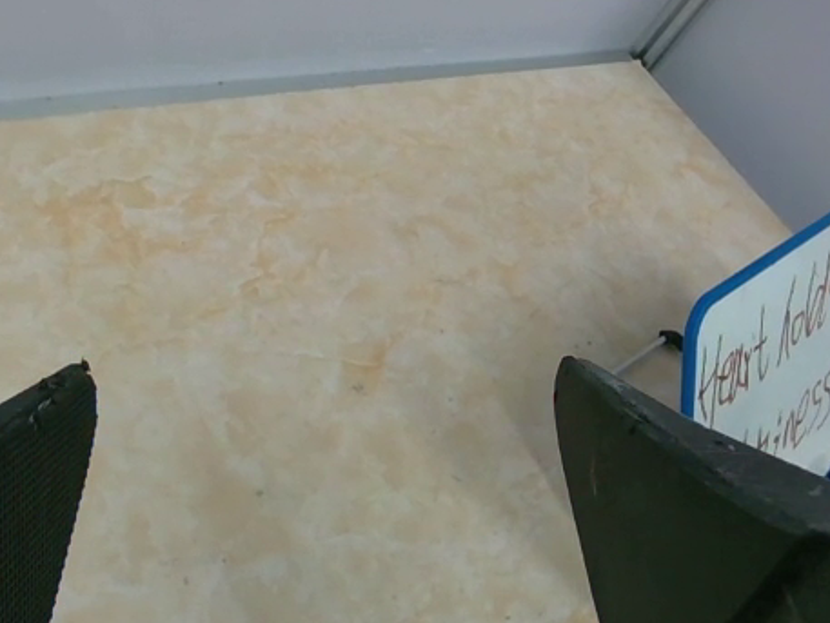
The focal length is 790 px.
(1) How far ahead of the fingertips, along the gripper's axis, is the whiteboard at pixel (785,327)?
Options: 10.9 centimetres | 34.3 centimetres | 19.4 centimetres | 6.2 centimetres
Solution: 19.4 centimetres
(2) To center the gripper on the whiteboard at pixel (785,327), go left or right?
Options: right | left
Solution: right
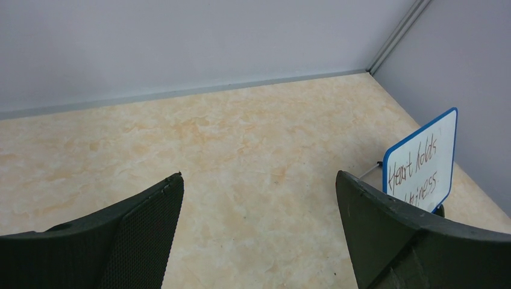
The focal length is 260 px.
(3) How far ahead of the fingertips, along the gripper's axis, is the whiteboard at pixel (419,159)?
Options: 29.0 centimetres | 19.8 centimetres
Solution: 19.8 centimetres
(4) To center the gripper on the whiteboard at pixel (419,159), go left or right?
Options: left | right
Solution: right
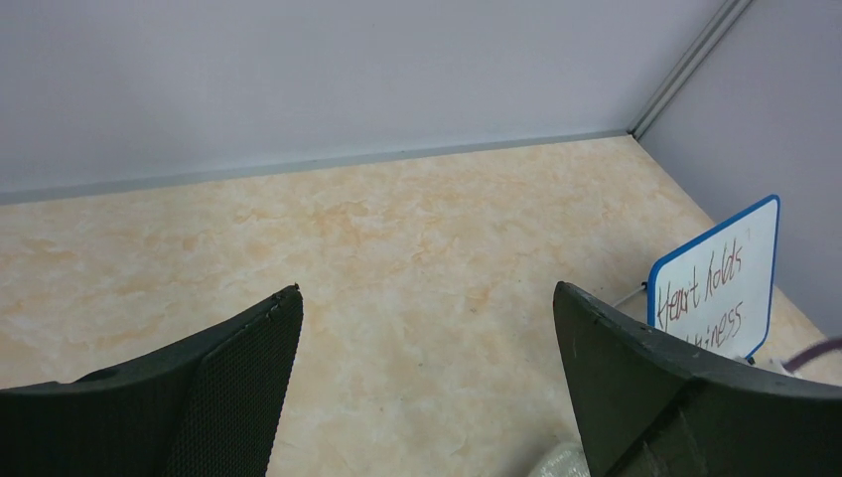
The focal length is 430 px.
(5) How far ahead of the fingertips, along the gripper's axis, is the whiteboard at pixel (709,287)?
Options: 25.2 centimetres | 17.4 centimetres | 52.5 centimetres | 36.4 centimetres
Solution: 17.4 centimetres
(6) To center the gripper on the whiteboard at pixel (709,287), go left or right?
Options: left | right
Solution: right
